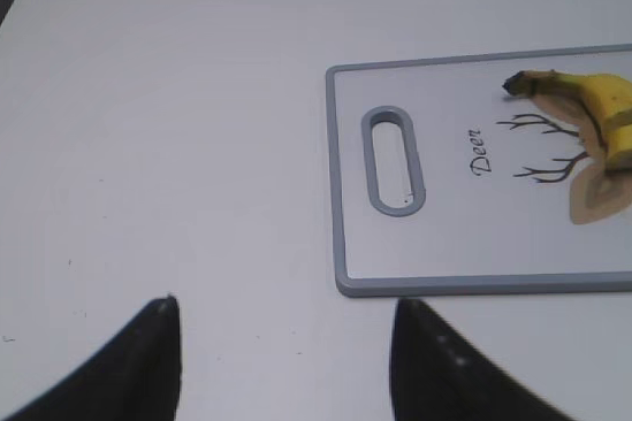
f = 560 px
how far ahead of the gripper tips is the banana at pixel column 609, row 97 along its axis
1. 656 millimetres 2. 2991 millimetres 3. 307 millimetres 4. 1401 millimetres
3.
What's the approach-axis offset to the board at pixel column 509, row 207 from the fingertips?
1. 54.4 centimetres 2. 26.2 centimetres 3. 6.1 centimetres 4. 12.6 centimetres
2.
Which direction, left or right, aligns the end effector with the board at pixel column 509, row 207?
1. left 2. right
2.
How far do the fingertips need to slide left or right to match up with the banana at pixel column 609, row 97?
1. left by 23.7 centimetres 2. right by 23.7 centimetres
2.
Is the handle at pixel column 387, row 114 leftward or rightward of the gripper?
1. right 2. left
1.
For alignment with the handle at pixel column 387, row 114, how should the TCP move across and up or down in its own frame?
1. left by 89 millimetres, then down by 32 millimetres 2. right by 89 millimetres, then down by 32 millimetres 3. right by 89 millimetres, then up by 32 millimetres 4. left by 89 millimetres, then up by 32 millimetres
2.
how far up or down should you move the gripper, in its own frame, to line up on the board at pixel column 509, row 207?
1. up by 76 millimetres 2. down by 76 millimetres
2.
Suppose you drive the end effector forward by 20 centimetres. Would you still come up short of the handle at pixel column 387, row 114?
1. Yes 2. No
1.
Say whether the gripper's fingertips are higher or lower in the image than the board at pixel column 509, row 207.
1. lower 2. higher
1.
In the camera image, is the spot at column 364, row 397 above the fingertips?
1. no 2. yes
1.
